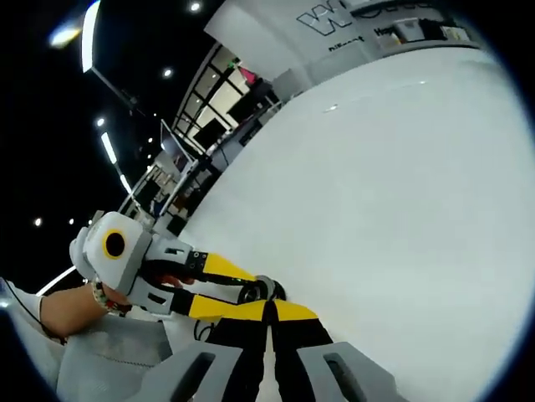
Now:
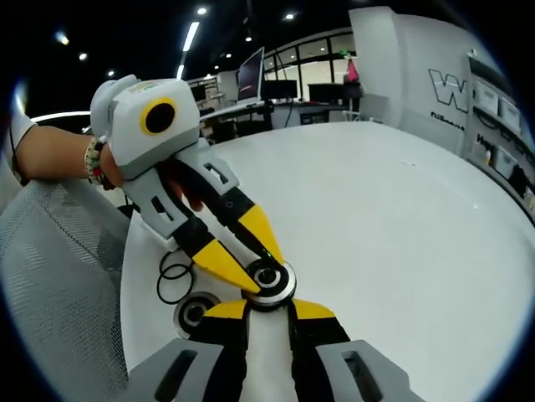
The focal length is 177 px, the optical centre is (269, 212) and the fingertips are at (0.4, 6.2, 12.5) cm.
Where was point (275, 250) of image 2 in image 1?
[242, 274]
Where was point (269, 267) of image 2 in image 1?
[249, 288]
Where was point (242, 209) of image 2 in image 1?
[201, 263]
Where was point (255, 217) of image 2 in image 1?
[214, 261]
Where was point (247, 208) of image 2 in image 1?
[204, 260]
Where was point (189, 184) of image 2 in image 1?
[170, 270]
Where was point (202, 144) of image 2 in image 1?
[156, 239]
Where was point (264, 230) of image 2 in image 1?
[226, 266]
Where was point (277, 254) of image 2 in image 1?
[246, 275]
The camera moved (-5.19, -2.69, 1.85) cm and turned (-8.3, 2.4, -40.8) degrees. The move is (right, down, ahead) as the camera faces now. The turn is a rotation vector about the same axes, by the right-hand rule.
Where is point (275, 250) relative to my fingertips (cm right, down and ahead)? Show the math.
Same point in image 1: (242, 274)
Lens distortion: small
With the camera's turn undone = (242, 274) rotated by (8.3, -2.4, 40.8) degrees = (211, 215)
Shift in x = 211 - 275 = -64 px
Pixels from centre = 211 - 269 = -58 px
Depth = (focal length * move right - pixels from centre * move ahead) / shift = (177 * (-5.19) - (-58) * 1.85) / (-64) = (-918.63 - (-107.3)) / (-64) = -811.33 / (-64) = 12.7 cm
Right of the camera = (x - centre x) * depth / focal length = (275 - 269) * 12.7 / 177 = 0.4 cm
Down from the camera = (y - centre y) * depth / focal length = (250 - 212) * 12.7 / 177 = 2.7 cm
Offset = (right, down, depth) - fingertips = (0.4, 2.7, 12.7) - (0.4, 6.2, 12.5) = (0.0, -3.5, 0.2) cm
Between the fingers? no
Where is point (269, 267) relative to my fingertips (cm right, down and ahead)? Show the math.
Same point in image 1: (249, 288)
Lens distortion: small
With the camera's turn undone = (249, 288) rotated by (8.3, -2.4, 40.8) degrees = (208, 229)
Shift in x = 208 - 269 = -61 px
Pixels from centre = 208 - 269 = -61 px
Depth = (focal length * move right - pixels from centre * move ahead) / shift = (177 * (-5.19) - (-61) * 1.85) / (-61) = (-918.63 - (-112.85)) / (-61) = -805.78 / (-61) = 13.2 cm
Right of the camera = (x - centre x) * depth / focal length = (269 - 269) * 13.2 / 177 = 0.0 cm
Down from the camera = (y - centre y) * depth / focal length = (267 - 212) * 13.2 / 177 = 4.1 cm
Offset = (right, down, depth) - fingertips = (0.0, 4.1, 13.2) - (0.4, 6.2, 12.5) = (-0.4, -2.1, 0.7) cm
Between the fingers? no
